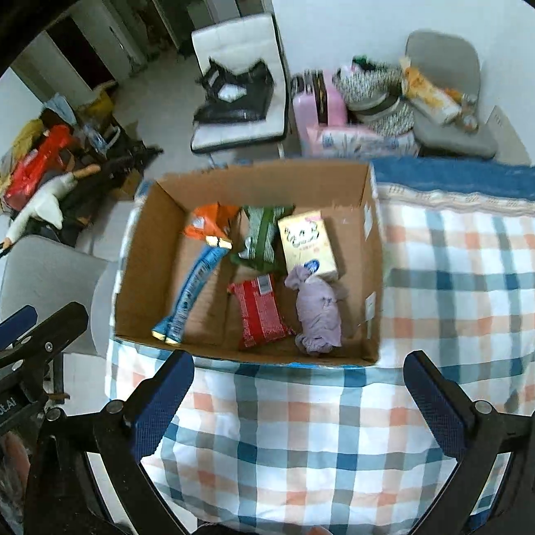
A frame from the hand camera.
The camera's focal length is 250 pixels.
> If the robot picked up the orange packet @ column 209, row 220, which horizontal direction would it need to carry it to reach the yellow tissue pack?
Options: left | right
right
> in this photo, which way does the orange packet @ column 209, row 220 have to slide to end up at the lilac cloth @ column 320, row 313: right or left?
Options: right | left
right
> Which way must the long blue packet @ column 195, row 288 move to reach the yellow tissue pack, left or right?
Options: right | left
right
